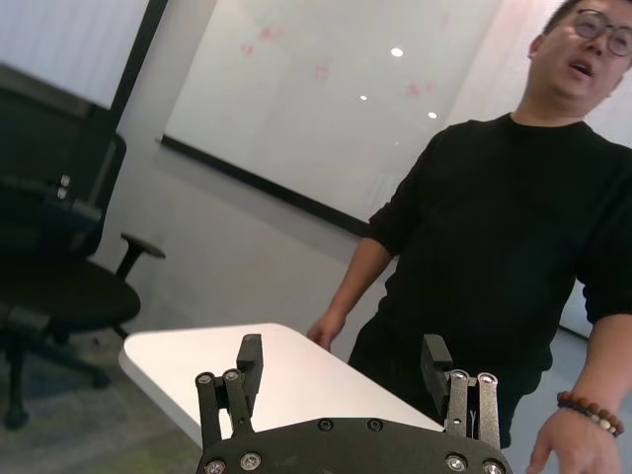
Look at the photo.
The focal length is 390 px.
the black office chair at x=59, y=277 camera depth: 133.6 cm
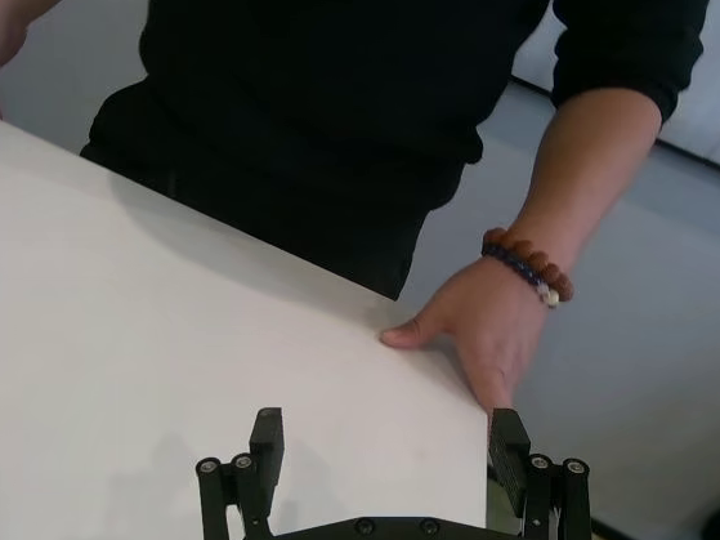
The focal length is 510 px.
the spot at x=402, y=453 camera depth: 30.4 cm
